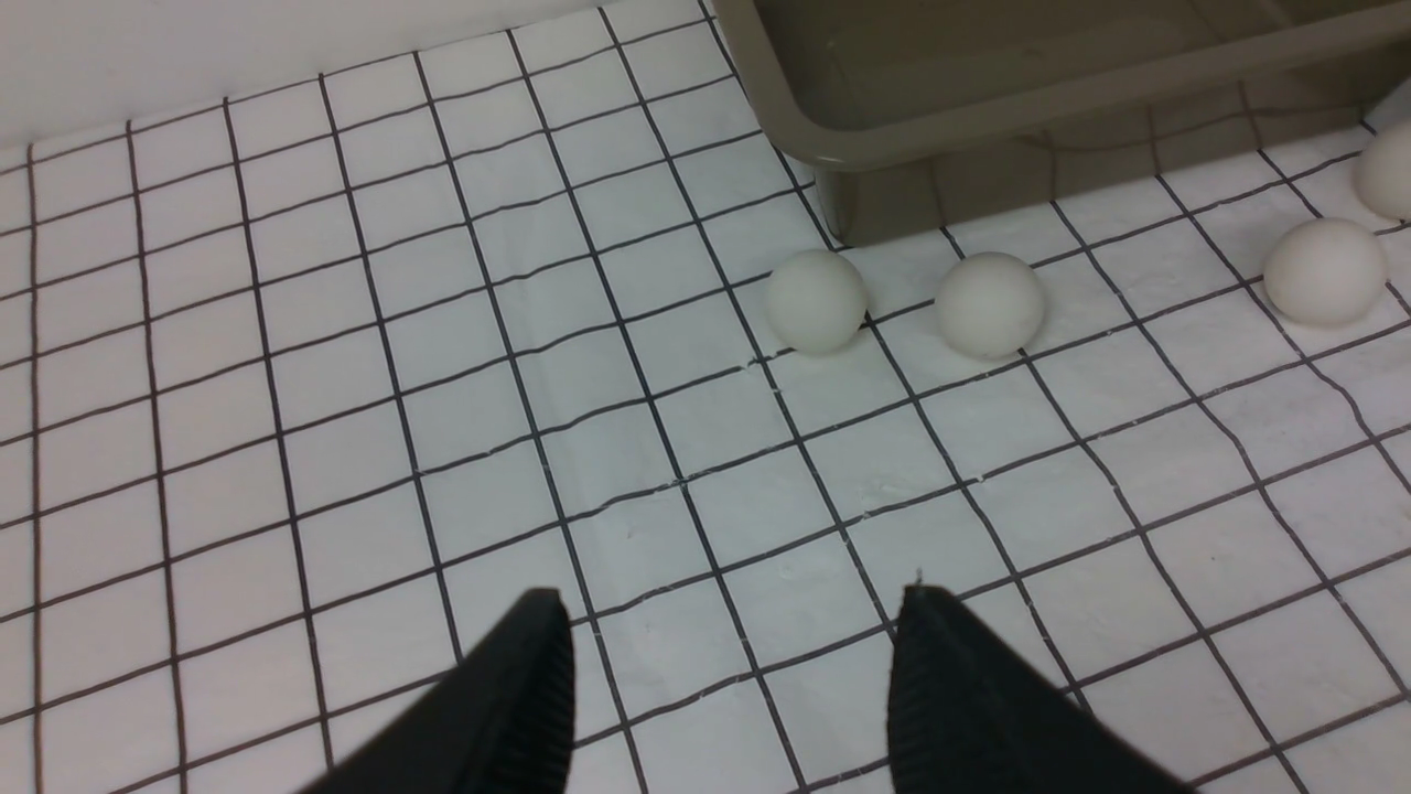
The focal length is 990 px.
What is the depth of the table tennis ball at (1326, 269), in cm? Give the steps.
Real size: about 4.2 cm
Opposite edges: (1326, 218), (1326, 325)
Apparent size = 325 - 218 = 107 px
Depth = focal length * real size / apparent size = 990 * 4.2 / 107 = 38.9 cm
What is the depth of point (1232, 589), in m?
0.345
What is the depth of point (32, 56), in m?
0.463
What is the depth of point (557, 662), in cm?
10.6
